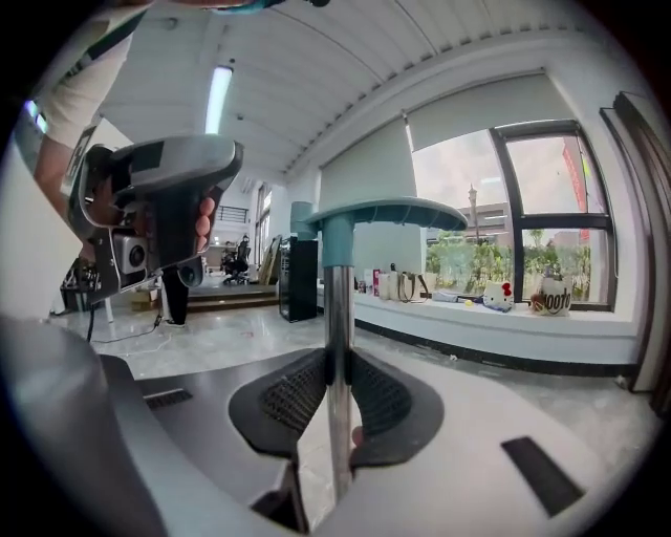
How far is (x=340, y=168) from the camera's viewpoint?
94.00 inches

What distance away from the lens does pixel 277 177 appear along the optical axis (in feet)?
11.09

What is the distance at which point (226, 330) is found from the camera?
1.51 m

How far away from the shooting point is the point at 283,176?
3.46 metres

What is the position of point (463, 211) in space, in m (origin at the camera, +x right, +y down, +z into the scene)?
(1.191, -0.554, 1.223)

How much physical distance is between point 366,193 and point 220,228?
8.32 metres

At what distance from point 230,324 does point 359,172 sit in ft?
8.84

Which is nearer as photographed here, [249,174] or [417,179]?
[417,179]

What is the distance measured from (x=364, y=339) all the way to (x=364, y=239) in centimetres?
122.6

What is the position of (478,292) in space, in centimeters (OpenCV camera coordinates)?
(127.8, 20.5, 116.1)

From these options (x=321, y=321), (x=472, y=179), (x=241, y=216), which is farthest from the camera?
(x=241, y=216)

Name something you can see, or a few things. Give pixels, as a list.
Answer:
- bare metal pole (336,305)

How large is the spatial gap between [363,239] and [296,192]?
7.170ft

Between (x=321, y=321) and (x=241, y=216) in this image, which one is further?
(x=241, y=216)

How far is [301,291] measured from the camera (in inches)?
80.94

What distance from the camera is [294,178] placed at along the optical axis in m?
3.36

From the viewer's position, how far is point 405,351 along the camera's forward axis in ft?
3.96

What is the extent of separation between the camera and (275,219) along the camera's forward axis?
4.21m
